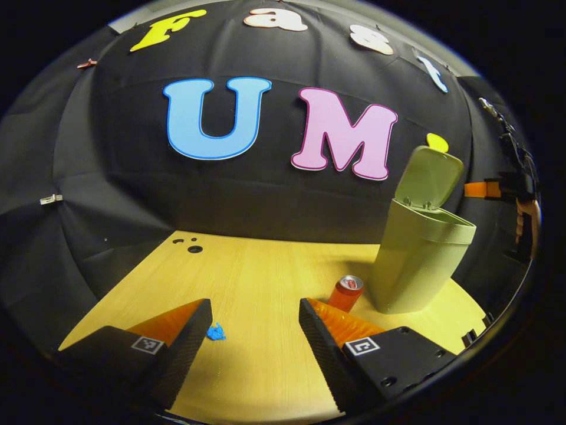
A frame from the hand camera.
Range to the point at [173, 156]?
19.8 inches.
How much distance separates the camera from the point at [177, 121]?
17.6 inches.
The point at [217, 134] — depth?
19.5 inches.
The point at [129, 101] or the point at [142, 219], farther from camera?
The point at [142, 219].
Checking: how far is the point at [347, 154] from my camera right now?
22.5 inches.
